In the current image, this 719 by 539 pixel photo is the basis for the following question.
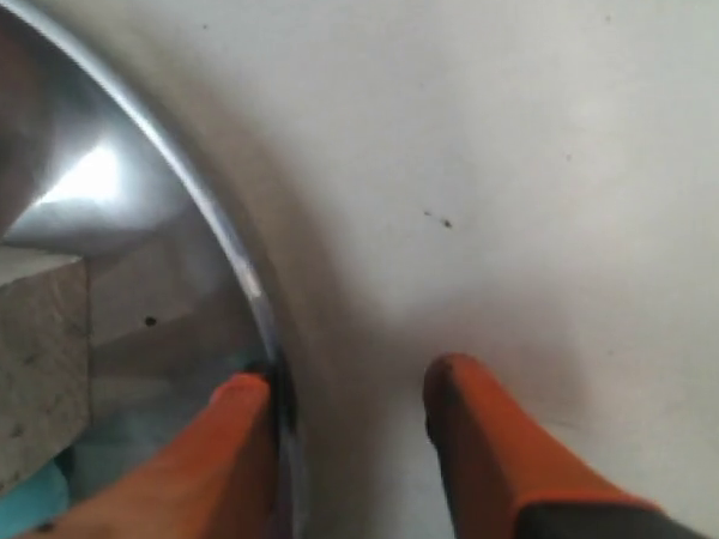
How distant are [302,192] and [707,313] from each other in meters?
0.092

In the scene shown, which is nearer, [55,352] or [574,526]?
[574,526]

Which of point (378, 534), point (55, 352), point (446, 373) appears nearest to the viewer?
point (446, 373)

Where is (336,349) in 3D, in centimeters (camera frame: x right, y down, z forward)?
(-0.6, 1.9, 14.5)

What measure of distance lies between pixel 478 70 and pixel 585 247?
0.045 metres

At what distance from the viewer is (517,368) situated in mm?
137

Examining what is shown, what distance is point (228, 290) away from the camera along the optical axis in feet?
0.453

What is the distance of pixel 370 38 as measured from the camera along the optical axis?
0.128 m

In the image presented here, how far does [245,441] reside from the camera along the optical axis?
0.088m

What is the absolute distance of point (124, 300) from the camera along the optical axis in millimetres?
143

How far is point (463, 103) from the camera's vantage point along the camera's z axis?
0.417 ft

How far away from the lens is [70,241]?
0.142m

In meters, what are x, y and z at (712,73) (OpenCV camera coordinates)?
(0.070, -0.039, 0.116)

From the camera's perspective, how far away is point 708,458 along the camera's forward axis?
0.132 metres

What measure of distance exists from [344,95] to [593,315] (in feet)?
0.243

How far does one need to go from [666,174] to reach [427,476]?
89 millimetres

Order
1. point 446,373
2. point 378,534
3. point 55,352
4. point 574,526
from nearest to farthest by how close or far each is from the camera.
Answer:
point 574,526 < point 446,373 < point 55,352 < point 378,534

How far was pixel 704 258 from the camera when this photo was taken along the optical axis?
12.4 cm

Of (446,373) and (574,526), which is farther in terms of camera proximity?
(446,373)

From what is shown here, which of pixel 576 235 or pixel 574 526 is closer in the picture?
pixel 574 526

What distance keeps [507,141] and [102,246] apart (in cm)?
9.6

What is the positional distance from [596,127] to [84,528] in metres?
0.113

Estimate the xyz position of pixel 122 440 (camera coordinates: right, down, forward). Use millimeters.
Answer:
(-59, 42, 151)
